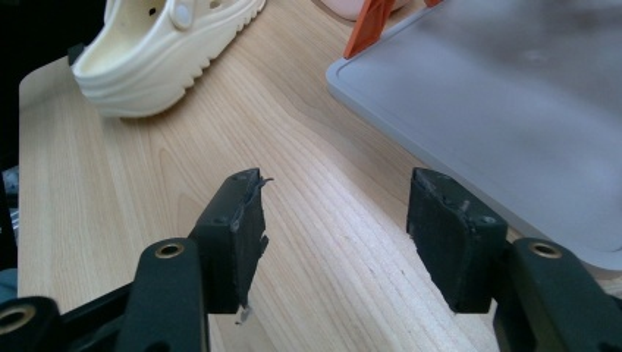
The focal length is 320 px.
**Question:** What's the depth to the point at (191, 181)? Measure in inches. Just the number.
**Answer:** 9.9

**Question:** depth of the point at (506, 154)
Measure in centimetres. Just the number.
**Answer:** 20.5

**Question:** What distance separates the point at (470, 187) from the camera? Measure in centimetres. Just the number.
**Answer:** 20.0

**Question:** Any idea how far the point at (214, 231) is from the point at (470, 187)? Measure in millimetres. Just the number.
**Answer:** 178

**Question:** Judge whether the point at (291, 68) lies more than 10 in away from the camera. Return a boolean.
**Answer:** true

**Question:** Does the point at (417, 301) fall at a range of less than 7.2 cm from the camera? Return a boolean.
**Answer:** false

